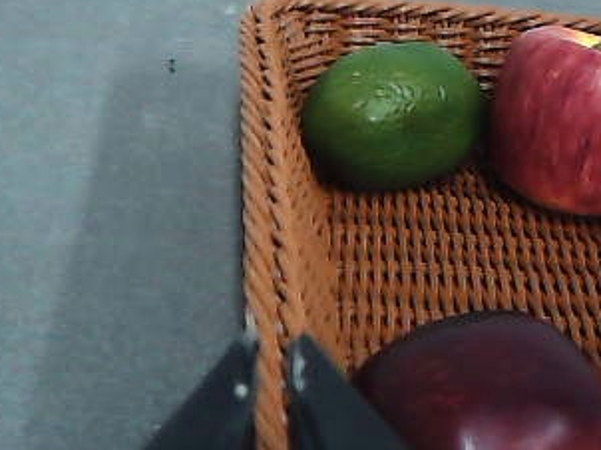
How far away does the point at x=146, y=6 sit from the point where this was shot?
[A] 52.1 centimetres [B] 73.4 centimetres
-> [A] 52.1 centimetres
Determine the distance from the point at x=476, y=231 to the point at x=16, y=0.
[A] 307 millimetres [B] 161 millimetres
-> [A] 307 millimetres
